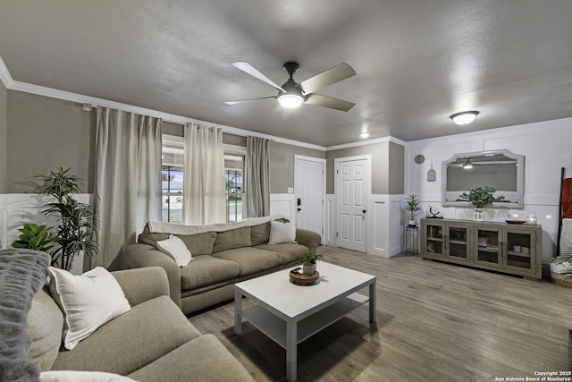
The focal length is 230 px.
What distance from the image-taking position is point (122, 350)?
4.00 ft

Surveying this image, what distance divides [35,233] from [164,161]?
1.62 m

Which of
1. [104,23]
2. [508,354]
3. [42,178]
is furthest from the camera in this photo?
[42,178]

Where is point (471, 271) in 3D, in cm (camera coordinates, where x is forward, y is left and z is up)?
(386, -305, -132)

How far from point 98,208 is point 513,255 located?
587cm

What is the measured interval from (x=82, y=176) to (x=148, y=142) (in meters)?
0.83

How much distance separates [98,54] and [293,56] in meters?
1.58

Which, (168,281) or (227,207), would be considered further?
(227,207)

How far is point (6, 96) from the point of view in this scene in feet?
7.80

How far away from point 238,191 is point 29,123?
104 inches

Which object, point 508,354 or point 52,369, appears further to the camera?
point 508,354

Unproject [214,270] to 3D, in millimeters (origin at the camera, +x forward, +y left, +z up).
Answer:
(2559, 785, -868)

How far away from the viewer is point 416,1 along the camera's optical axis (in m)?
1.36

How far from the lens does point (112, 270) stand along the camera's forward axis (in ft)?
9.50

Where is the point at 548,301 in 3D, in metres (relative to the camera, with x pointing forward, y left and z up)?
(2.77, -3.10, -1.31)

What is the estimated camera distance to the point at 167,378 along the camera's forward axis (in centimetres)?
101

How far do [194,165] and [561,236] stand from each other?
5542 millimetres

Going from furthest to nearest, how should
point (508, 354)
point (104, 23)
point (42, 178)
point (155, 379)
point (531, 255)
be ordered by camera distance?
point (531, 255)
point (42, 178)
point (508, 354)
point (104, 23)
point (155, 379)

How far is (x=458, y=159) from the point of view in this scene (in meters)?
4.47

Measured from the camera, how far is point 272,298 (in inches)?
75.0

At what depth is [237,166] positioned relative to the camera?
4.25 metres

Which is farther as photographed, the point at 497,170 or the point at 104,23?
the point at 497,170

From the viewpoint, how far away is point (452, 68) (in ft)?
6.78
